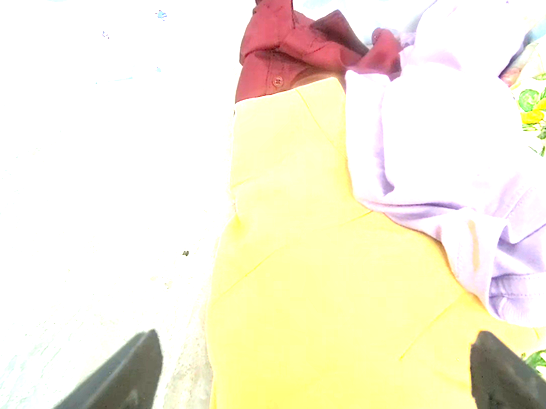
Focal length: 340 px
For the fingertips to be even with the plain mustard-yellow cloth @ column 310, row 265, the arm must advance 4 inches.
